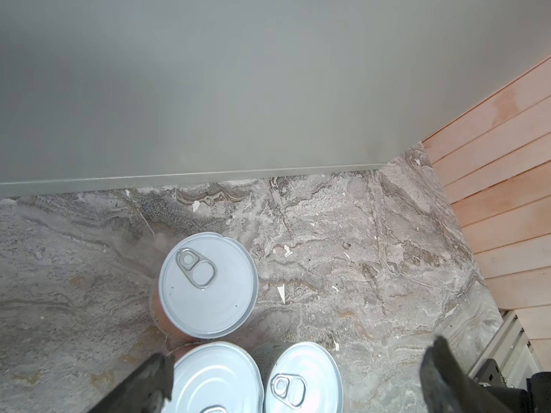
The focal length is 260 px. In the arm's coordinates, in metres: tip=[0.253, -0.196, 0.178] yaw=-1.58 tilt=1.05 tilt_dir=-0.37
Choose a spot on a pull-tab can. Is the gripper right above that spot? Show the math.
Pull-tab can: at (299, 371)
Where the gripper would land: (207, 365)
Error right in the picture ≈ 0.077 m
Error up in the picture ≈ -0.004 m
Picture right, in the arm's axes = (cos(yaw), sin(yaw)) = (cos(-1.58), sin(-1.58)) = (-0.009, -1.000)
Picture up, in the arm's axes = (-sin(yaw), cos(yaw)) = (1.000, -0.009)
Move = error right × picture right + error up × picture up = 0.077 × (-0.009, -1.000) + (-0.004) × (1.000, -0.009) = (-0.005, -0.077) m
Goal = tip + move = (0.253, -0.196) + (-0.005, -0.077) = (0.248, -0.273) m
Distance to move = √((-0.005)² + (-0.077)²) = 0.077 m
Lined up (within 0.02 m)? 0.077 ≥ 0.02, so no
